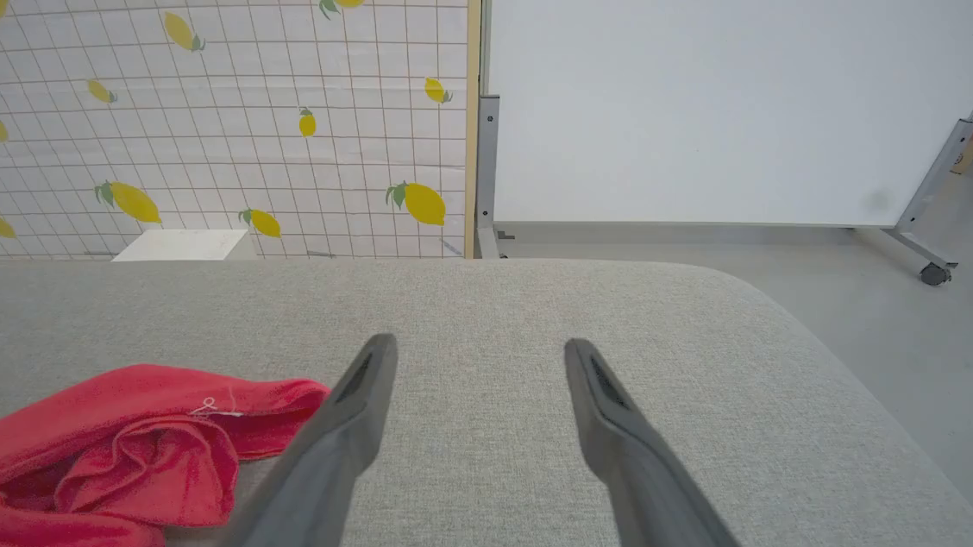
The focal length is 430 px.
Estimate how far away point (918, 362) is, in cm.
83.7
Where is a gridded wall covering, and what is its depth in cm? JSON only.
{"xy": [125, 117], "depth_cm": 74.6}
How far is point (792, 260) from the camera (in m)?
1.13
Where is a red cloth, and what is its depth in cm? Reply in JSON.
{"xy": [48, 493], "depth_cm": 19.2}
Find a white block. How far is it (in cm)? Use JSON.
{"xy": [164, 244], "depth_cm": 84.3}
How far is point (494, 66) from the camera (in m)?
0.88
